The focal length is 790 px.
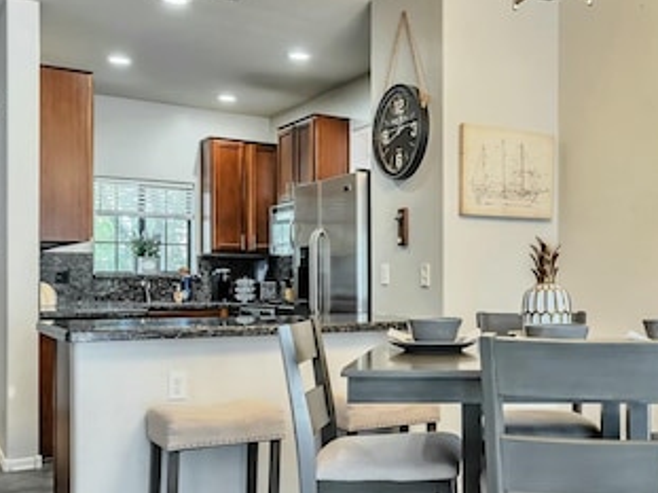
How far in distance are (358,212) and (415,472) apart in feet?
9.14

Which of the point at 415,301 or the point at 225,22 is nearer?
the point at 415,301

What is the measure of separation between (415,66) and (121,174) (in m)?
3.87

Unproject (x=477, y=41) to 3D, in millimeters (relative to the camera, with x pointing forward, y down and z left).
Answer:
(3992, -1038, -756)

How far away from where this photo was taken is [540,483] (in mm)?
1537

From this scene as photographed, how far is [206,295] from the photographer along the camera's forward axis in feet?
25.0

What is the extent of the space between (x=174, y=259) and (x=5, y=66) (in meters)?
2.89

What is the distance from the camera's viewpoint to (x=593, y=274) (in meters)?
3.89

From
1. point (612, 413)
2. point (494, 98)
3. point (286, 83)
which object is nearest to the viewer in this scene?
point (612, 413)

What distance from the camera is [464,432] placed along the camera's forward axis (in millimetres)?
1985

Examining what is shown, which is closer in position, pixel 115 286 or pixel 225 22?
pixel 225 22

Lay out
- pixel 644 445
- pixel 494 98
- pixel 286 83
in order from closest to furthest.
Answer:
pixel 644 445, pixel 494 98, pixel 286 83

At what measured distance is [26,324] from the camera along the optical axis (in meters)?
4.91

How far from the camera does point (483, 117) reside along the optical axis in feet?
13.1

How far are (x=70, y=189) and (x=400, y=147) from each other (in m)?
2.33

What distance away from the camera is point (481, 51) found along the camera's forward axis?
400 cm

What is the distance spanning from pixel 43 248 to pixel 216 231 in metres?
1.38

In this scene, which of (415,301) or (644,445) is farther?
(415,301)

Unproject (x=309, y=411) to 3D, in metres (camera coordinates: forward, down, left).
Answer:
(2.12, 0.44, 0.05)

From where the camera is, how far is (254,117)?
7881mm

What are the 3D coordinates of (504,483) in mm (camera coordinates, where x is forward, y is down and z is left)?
(1576, 495, -364)

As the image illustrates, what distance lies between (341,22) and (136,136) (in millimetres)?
2992

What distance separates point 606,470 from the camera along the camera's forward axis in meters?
1.48
